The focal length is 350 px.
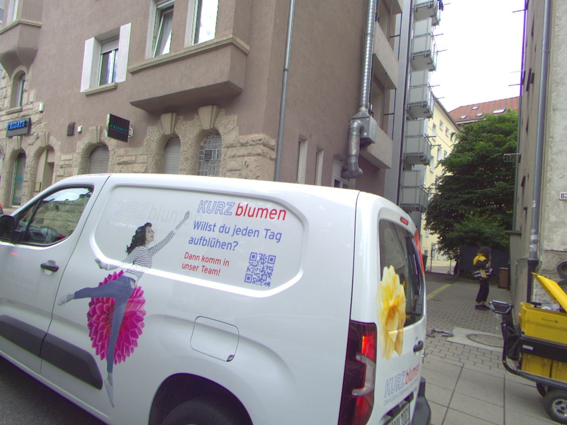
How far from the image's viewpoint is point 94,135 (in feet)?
36.9

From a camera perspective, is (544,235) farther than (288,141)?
No

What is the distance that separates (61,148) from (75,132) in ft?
3.18

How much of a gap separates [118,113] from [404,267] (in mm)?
11087

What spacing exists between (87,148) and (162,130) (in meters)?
3.83

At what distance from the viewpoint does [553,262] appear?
15.5 feet

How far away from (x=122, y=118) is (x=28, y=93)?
685 centimetres

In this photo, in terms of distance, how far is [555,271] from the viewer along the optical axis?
4.70m

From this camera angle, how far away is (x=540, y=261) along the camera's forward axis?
505 centimetres

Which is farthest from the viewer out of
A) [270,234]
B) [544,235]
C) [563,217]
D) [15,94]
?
[15,94]

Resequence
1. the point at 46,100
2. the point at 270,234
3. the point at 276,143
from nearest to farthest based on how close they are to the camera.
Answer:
the point at 270,234 < the point at 276,143 < the point at 46,100

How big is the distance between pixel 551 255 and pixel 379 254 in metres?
4.61

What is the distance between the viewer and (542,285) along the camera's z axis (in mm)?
4625

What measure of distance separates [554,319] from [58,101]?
50.1 feet

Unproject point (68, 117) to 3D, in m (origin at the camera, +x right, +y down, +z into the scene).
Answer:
(-7.55, -3.22, 12.39)

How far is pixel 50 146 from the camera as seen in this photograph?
42.9 ft

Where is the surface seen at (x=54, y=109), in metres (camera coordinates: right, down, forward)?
(-8.44, -3.62, 12.99)

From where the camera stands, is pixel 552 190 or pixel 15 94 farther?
pixel 15 94

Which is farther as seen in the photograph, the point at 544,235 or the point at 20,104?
the point at 20,104

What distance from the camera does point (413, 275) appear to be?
2054 mm

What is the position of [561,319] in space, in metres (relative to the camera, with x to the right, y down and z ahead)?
(2.96, 1.10, 3.68)

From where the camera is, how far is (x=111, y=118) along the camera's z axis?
32.3ft

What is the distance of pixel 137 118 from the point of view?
404 inches
